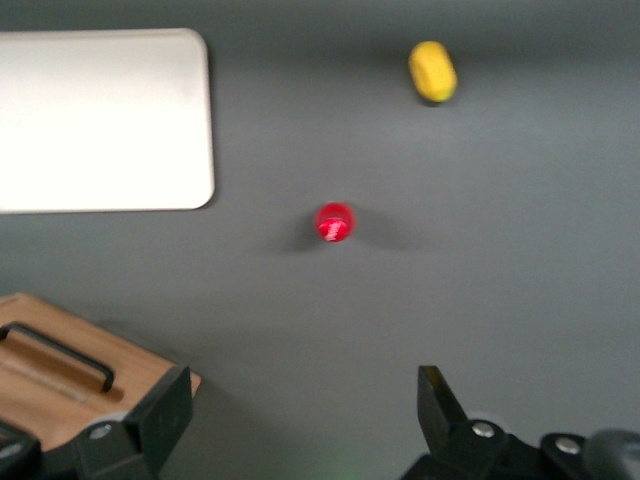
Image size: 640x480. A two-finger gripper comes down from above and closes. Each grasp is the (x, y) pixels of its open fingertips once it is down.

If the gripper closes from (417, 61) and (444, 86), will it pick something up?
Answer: No

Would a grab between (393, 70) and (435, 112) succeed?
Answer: No

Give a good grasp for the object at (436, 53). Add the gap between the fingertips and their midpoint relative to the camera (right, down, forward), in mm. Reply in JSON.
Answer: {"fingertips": [[409, 53], [452, 94]], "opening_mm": 90, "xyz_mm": [161, -251, 578]}

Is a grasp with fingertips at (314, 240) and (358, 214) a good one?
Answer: Yes

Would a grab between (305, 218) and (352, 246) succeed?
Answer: Yes

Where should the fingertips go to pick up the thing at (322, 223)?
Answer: [[333, 255], [338, 195]]

